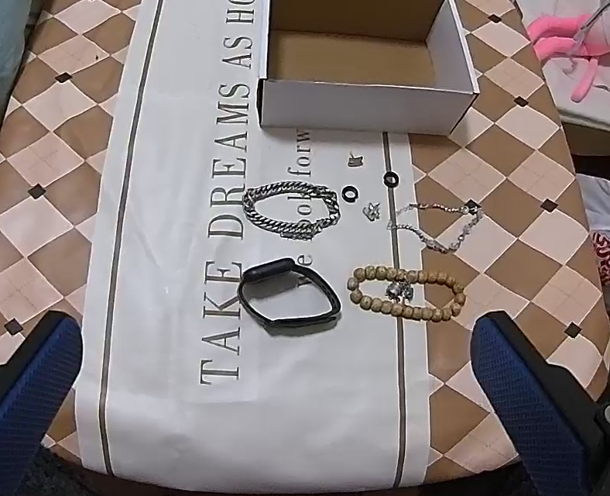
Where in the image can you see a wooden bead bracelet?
[407,294]

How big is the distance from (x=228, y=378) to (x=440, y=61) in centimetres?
33.7

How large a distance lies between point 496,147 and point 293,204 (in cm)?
20.6

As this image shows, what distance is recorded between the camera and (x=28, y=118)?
1.241ft

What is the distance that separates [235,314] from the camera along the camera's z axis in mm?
353

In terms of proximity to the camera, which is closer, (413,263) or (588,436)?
(588,436)

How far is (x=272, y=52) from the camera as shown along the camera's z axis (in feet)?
1.392

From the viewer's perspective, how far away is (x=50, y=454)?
0.297m

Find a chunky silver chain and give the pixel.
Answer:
(291, 209)

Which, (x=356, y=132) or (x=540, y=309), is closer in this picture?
(x=540, y=309)

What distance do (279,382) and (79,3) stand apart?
0.432 m

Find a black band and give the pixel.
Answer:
[289, 306]

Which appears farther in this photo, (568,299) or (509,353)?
(568,299)

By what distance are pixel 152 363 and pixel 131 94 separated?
0.785 ft

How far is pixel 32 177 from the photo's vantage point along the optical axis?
36.3cm

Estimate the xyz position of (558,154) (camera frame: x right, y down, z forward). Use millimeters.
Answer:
(258, -85, 426)

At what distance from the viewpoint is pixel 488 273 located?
0.385 m

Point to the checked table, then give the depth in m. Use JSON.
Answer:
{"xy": [53, 192], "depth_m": 0.362}

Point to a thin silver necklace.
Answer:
[436, 225]

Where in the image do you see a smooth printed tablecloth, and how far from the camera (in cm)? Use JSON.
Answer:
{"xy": [162, 270], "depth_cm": 35.6}

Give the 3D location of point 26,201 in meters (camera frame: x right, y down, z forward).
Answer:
(-0.238, -0.033, 0.357)

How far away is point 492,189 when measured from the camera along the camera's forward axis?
1.341ft

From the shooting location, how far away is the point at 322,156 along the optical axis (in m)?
0.400
